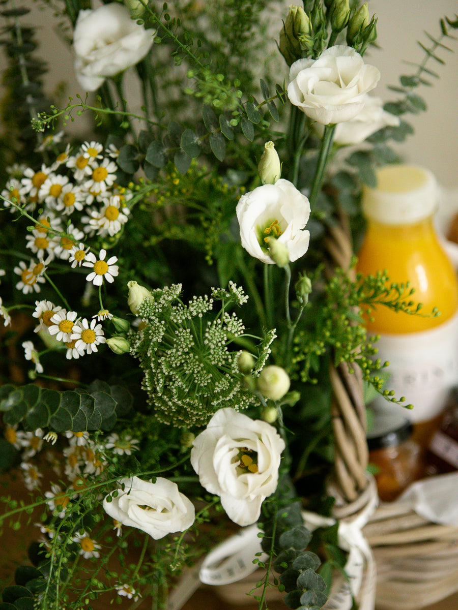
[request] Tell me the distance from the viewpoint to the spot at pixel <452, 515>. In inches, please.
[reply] 21.8
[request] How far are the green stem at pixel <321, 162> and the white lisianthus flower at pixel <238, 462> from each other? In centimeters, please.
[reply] 19.7
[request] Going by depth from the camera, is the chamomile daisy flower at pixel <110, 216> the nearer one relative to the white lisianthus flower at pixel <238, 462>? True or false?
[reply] false
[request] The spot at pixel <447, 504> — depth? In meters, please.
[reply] 0.562
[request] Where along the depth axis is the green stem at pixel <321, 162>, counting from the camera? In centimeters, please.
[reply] 44.1
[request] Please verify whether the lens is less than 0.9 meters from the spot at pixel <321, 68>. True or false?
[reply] true
